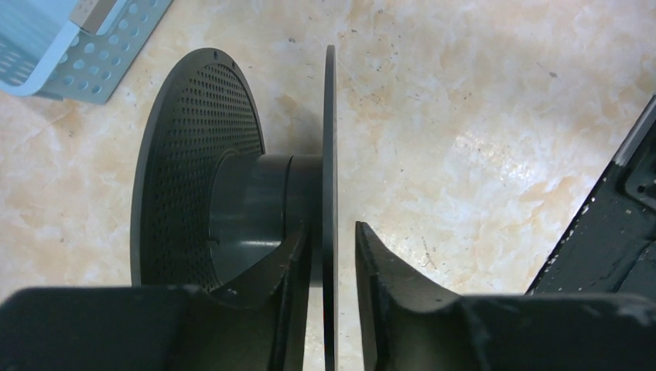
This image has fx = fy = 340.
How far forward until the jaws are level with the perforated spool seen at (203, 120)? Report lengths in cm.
Approximately 5cm
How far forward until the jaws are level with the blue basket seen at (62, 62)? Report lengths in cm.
Approximately 13cm
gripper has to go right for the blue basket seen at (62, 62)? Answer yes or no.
No
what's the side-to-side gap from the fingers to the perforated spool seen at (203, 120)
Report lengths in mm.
Left by 62mm
